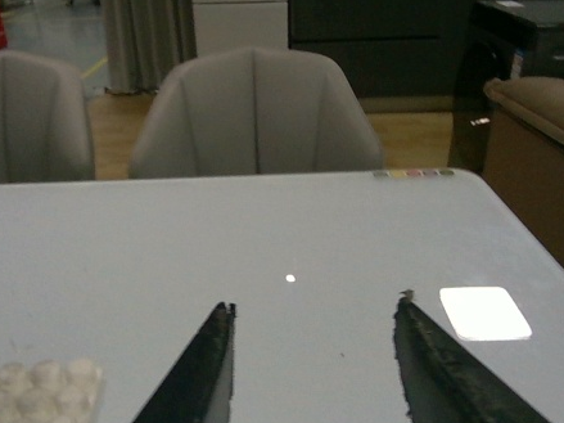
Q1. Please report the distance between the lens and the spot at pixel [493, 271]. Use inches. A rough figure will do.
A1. ~25 in

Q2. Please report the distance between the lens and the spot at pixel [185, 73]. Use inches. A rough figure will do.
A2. ~39 in

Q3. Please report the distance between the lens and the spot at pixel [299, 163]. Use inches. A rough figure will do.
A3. ~40 in

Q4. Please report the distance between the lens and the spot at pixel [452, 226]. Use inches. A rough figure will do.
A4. ~29 in

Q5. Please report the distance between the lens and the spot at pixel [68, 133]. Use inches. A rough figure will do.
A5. ~38 in

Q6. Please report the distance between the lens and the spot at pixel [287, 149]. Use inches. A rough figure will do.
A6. ~39 in

